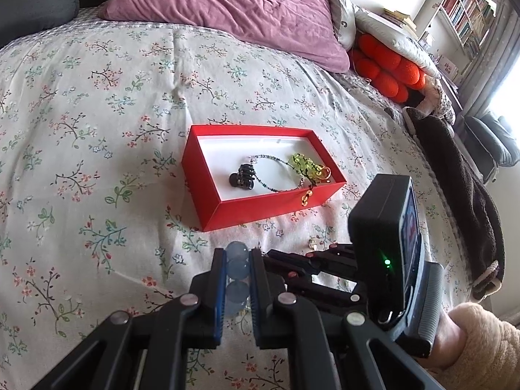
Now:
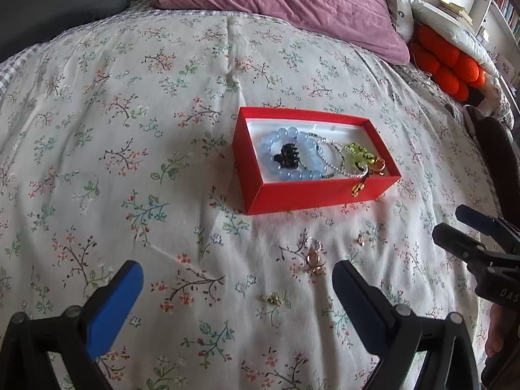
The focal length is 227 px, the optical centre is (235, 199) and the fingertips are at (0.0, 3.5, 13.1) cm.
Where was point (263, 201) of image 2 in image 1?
[220, 217]
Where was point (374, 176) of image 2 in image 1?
[321, 184]
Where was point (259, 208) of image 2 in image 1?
[215, 224]
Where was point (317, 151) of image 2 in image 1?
[266, 166]
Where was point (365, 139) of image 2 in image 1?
[310, 150]
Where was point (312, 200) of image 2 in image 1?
[265, 212]
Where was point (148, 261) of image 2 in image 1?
[114, 288]
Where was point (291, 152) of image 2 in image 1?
[248, 171]
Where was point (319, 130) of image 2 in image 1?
[265, 143]
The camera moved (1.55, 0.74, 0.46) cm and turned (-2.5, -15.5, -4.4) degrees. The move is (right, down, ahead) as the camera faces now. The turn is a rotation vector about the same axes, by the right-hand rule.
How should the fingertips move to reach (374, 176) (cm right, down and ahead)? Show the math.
In image 1: (321, 184)
Lens distortion: too large to triangulate
Depth ≈ 21.3 cm
Right of the camera ≈ 15.2 cm
Down from the camera ≈ -2.5 cm
From the fingertips = (right, down, depth) − fingertips = (15.2, -2.5, 21.3) − (0.0, 3.5, 13.1) = (15.2, -6.0, 8.2) cm
Would closing now pinch that exact spot? no
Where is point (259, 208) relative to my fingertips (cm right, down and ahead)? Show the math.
In image 1: (215, 224)
Lens distortion: small
With the camera's turn undone = (215, 224) rotated by (2.5, 15.5, 4.4) degrees = (275, 215)
Disparity in x = 275 − 259 = 16 px
Pixels from centre = 275 − 235 = 40 px
Depth = (focal length × move right − pixels from centre × move ahead) ÷ disparity = (227 × 1.55 − 40 × 0.46) ÷ 16 = (351.85 − 18.4) ÷ 16 = 333.45 ÷ 16 = 20.8 cm
Right of the camera = (x − centre x) × depth ÷ focal length = (259 − 235) × 20.8 ÷ 227 = 2.2 cm
Down from the camera = (y − centre y) × depth ÷ focal length = (208 − 199) × 20.8 ÷ 227 = 0.8 cm
From the fingertips = (right, down, depth) − fingertips = (2.2, 0.8, 20.8) − (0.0, 3.5, 13.1) = (2.2, -2.7, 7.7) cm
Would closing now pinch that exact spot? no
